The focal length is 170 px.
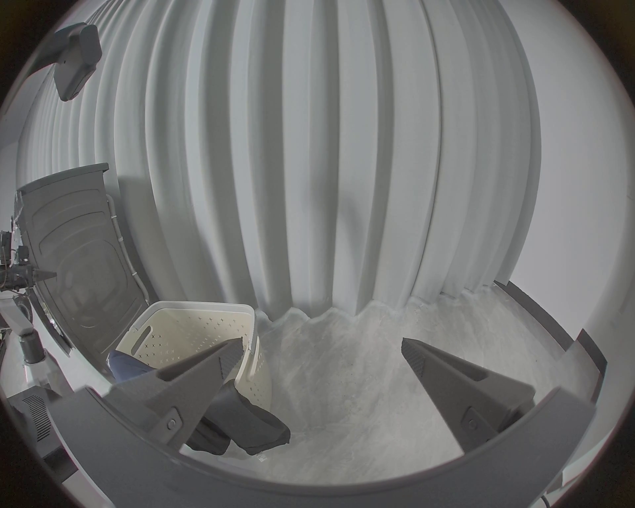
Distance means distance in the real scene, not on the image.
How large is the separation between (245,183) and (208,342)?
56.8 centimetres

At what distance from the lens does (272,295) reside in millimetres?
732

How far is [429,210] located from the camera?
2.004 feet

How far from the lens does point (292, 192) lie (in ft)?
1.99

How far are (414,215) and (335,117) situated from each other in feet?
1.57

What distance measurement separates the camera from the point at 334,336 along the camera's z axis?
743mm

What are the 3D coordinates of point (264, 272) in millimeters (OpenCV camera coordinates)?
(-215, 71, 667)

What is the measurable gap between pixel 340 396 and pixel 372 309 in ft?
1.61

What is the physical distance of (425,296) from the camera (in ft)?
2.85

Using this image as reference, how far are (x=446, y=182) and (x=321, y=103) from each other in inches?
23.61

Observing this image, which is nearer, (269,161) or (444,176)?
(269,161)

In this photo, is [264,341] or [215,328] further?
[264,341]

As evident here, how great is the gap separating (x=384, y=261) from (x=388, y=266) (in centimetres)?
3.0

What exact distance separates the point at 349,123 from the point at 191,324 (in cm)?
86.0

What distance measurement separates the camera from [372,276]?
0.81 meters

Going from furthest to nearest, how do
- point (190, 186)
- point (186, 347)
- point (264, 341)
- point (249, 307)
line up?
point (264, 341), point (190, 186), point (186, 347), point (249, 307)

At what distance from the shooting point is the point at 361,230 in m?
0.65

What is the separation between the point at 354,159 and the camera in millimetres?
558

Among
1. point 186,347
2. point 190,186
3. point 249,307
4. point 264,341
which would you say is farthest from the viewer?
point 264,341

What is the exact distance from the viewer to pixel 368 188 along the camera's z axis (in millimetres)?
571

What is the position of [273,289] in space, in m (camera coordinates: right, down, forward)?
(-0.194, 0.154, 0.722)

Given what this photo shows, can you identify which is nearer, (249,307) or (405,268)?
(249,307)

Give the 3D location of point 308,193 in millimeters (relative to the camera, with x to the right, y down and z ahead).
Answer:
(-33, -204, 567)
